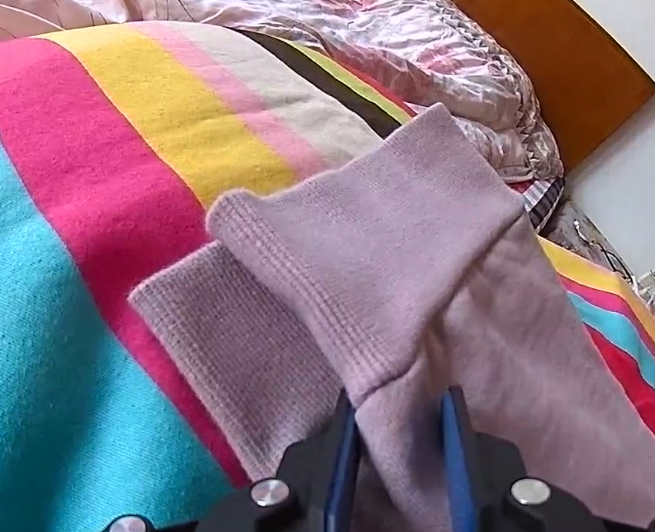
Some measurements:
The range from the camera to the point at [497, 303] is 17.2 cm.
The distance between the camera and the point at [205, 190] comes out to 14.8 cm.
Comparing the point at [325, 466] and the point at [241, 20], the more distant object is the point at [241, 20].
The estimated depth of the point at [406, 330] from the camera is 12.7 cm.
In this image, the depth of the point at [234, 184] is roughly 15.6 cm.
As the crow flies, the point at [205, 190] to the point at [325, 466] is 9.5 cm.
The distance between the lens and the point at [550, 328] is 18.6 cm.
